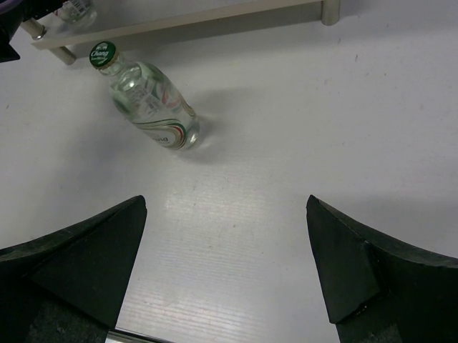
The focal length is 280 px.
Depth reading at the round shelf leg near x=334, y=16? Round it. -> 38 cm
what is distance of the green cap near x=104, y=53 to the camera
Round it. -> 24 cm
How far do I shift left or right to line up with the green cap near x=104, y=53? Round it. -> 11 cm to the left
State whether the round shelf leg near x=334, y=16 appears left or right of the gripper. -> Right
